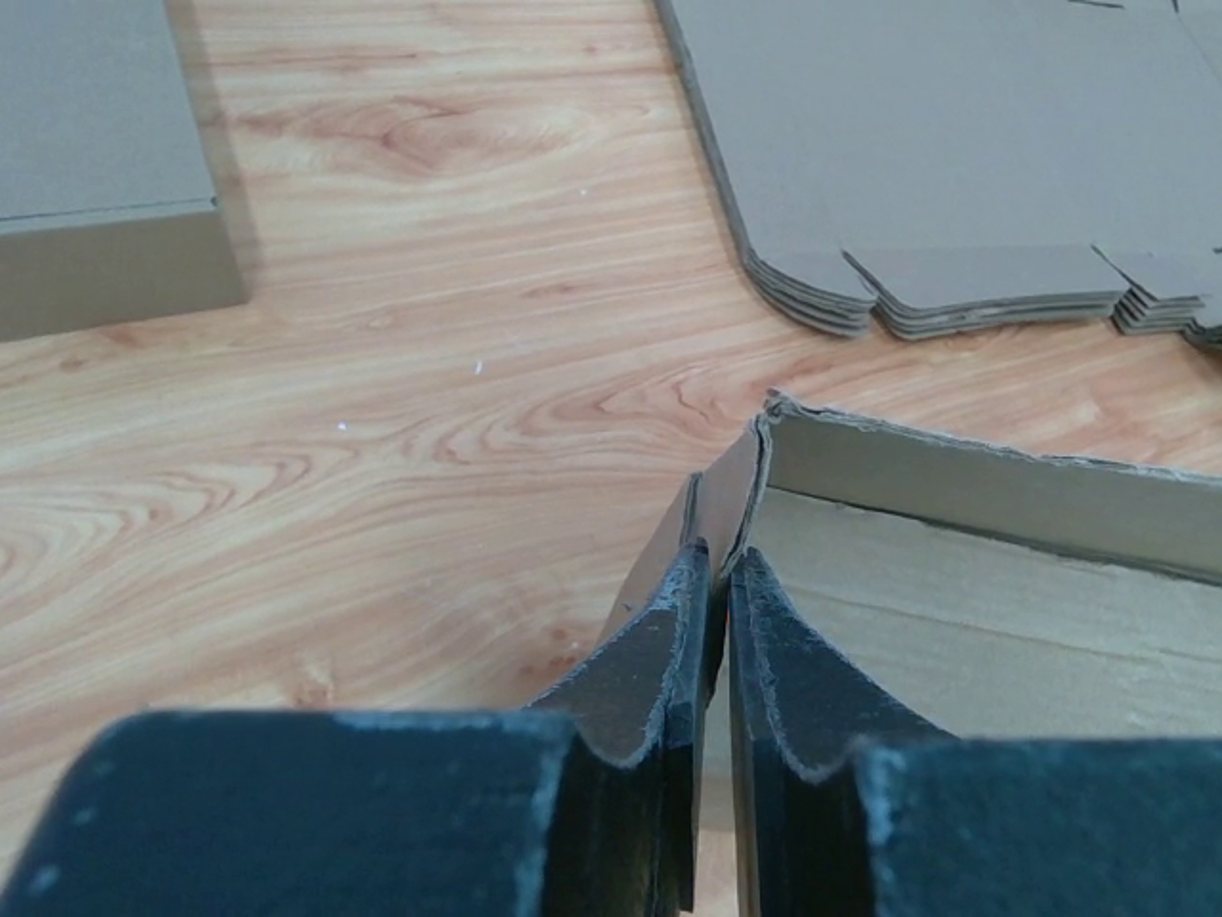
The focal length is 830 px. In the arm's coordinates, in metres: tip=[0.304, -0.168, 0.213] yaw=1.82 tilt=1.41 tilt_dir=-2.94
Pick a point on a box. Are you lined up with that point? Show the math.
Box: pixel (63, 230)
Spot straight below the gripper: (580, 756)
Gap right in the image: about -0.204 m
Gap up in the image: about 0.154 m
Image right, in the arm's axes = (cos(yaw), sin(yaw)) = (cos(1.82), sin(1.82)) = (-0.247, 0.969)
Image up, in the arm's axes = (-sin(yaw), cos(yaw)) = (-0.969, -0.247)
Move = gap right * image right + gap up * image up = -0.204 * (-0.247, 0.969) + 0.154 * (-0.969, -0.247) = (-0.099, -0.236) m
New position = tip + move = (0.304, -0.168) + (-0.099, -0.236) = (0.205, -0.404) m
Distance to move = sqrt((-0.099)^2 + (-0.236)^2) = 0.256 m
Lined up (within 0.02 m)? 0.256 >= 0.02, so no
